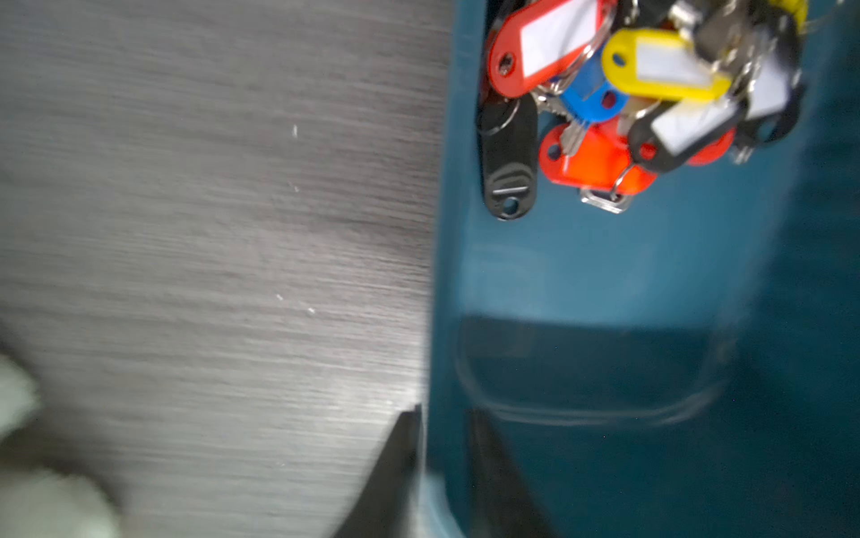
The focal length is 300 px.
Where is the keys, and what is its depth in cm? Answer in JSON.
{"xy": [604, 93], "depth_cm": 10.3}
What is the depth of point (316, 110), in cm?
11.9
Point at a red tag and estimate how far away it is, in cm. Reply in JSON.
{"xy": [544, 44], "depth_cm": 9.4}
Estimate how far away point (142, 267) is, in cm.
12.8
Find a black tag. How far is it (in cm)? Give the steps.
Position in the image: (509, 158)
Edge pixels: (480, 156), (538, 155)
Apparent span = sqrt((538 - 480)^2 + (156 - 155)^2) = 58 px
Actual span: about 2.1 cm
Distance from the camera = focal length * actual span / apparent span = 300 * 2.1 / 58 = 10.9 cm
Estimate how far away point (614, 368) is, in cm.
14.3
